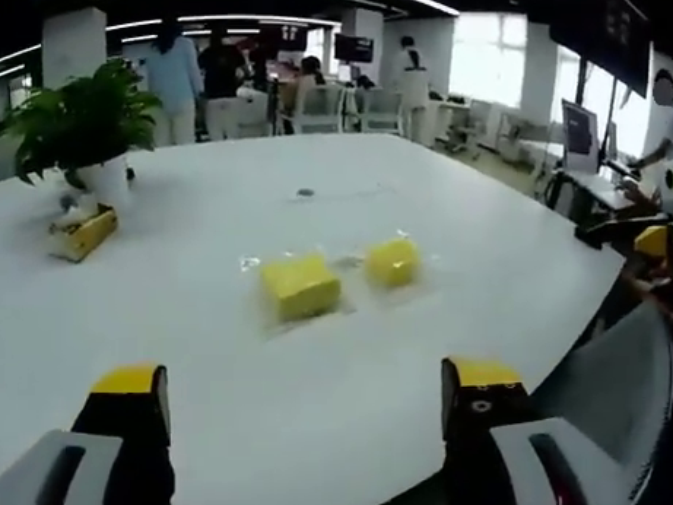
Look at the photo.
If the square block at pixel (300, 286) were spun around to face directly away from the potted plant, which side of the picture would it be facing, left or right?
right
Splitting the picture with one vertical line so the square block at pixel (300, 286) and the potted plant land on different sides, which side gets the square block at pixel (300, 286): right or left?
right
